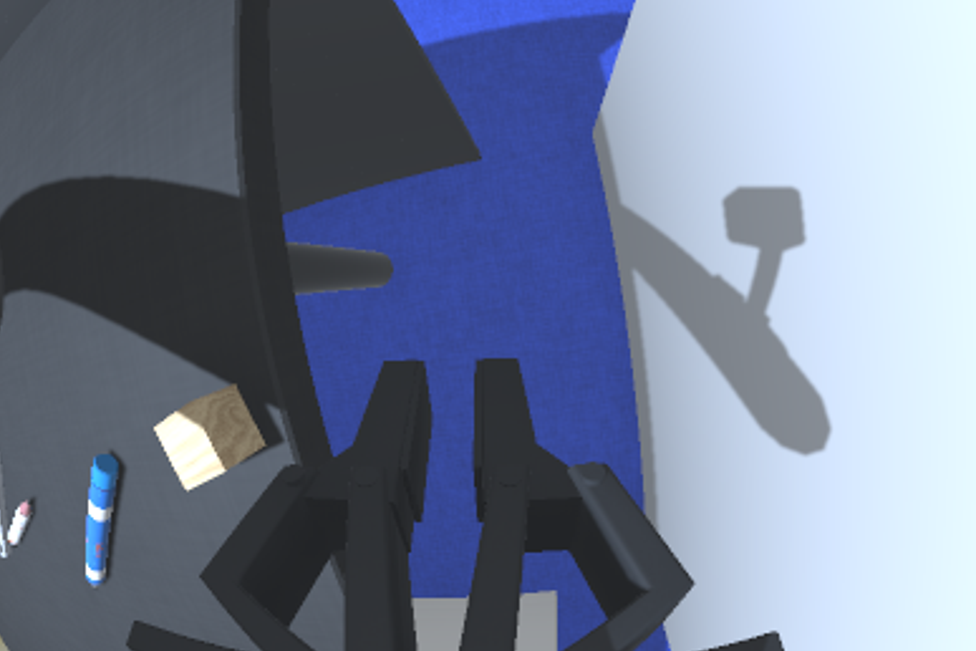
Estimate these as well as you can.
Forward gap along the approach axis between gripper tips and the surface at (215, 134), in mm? 86 mm
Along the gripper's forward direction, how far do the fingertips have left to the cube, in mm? 8 mm
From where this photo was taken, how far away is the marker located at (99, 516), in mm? 175 mm
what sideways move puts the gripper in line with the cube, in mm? left by 92 mm
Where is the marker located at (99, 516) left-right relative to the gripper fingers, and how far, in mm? left by 221 mm
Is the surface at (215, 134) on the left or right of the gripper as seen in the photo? left
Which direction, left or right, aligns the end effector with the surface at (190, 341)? left
